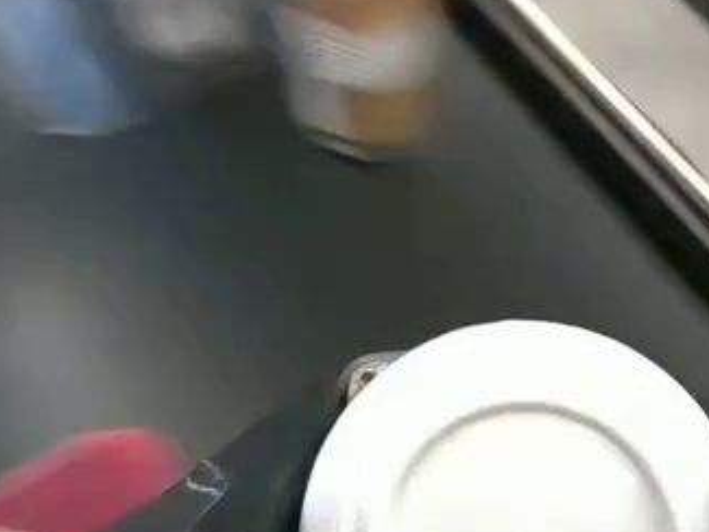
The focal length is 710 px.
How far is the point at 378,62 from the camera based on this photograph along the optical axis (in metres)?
0.309

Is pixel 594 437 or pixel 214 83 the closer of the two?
pixel 594 437

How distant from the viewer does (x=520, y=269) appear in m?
0.322

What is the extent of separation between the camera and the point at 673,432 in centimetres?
6.9

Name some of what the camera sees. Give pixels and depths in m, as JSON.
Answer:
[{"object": "white-lidded spice jar", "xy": [522, 513], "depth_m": 0.070}]

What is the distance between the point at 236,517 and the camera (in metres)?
0.064

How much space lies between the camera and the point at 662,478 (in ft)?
0.220

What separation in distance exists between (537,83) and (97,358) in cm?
24.5

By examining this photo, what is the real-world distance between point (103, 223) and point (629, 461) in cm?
31.1

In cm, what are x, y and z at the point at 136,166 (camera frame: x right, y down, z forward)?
(-10.3, -4.7, 35.8)

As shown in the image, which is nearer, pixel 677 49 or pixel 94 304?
pixel 94 304

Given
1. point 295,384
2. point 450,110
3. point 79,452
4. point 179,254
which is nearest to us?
point 79,452

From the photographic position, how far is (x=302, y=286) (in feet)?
1.062

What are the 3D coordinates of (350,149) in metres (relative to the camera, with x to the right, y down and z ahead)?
(-0.001, -0.057, 0.357)

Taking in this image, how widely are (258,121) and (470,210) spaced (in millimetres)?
117

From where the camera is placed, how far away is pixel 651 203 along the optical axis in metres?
0.324

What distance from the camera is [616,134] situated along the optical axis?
335mm

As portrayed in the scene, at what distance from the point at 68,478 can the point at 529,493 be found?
0.636ft
